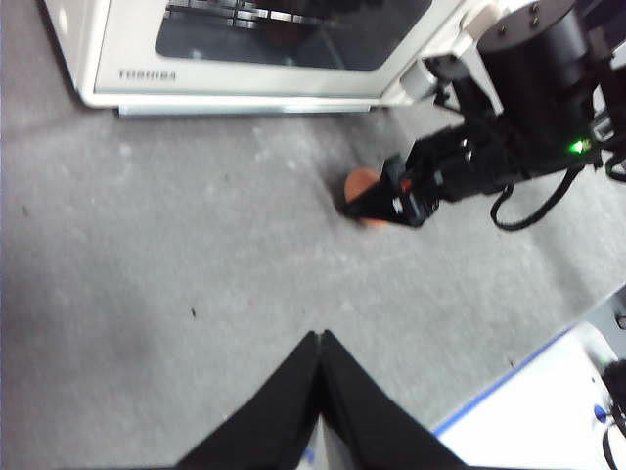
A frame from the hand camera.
Does the end effector need a leftward or rightward shift to align with the oven @ column 245, row 88? left
would 10 centimetres of forward travel leave the gripper short of the egg @ column 359, row 180 yes
Relative to the gripper, is the egg @ column 359, row 180 on the left? no
